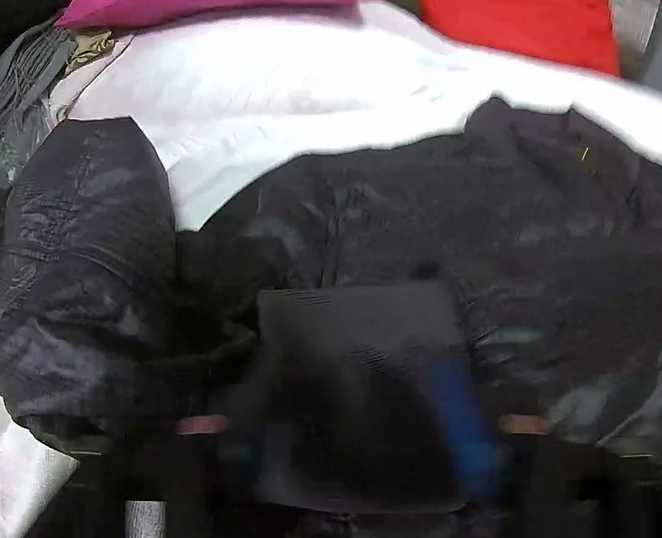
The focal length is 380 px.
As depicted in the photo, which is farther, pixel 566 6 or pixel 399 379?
pixel 566 6

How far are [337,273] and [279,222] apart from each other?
0.158 ft

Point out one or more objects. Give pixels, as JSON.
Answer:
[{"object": "white embossed blanket", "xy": [260, 91]}]

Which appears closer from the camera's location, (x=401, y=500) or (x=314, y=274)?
(x=401, y=500)

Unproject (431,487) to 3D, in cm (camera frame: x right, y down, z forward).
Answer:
(2.2, 5.0, 7.4)

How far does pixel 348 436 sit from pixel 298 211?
0.139 metres

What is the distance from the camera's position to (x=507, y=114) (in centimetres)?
25.0

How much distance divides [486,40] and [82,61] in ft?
1.620

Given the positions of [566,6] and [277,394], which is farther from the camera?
[566,6]

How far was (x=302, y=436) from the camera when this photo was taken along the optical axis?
0.087m

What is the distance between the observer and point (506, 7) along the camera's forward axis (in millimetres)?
339

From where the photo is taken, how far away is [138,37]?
14.71 inches

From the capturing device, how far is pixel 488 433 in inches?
3.11

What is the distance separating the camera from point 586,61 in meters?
0.339

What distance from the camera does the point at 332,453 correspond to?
83mm

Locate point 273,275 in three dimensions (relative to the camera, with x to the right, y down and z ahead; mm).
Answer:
(-26, 3, 175)

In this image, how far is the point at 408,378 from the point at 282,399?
33mm

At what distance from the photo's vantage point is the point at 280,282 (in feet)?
0.565
